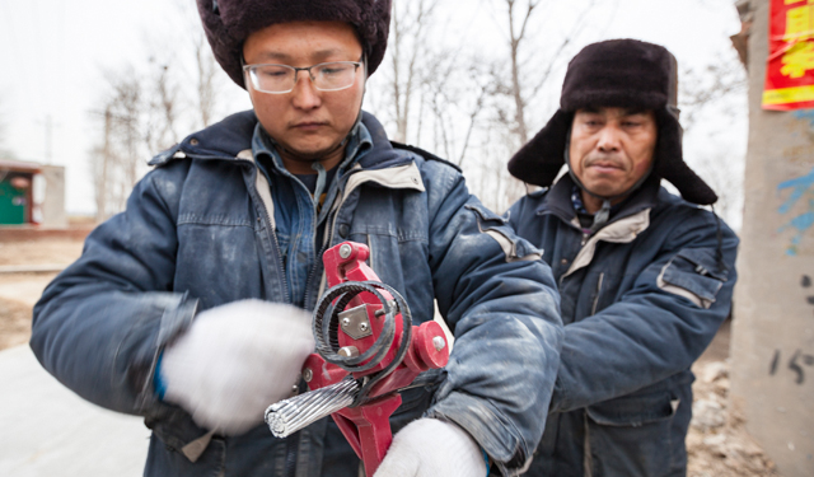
Does the fur ushanka hat at [623, 90] fit in 0.4 meters of space side to side?
A) No B) Yes
Answer: B)
Does the white work glove at [237, 363] fit in 0.2 meters of space side to side?
A) Yes B) No
Answer: A)
Work out how long the jacket cuff at [159, 342] is.
A) 0.23 meters B) 0.12 meters
Answer: B)
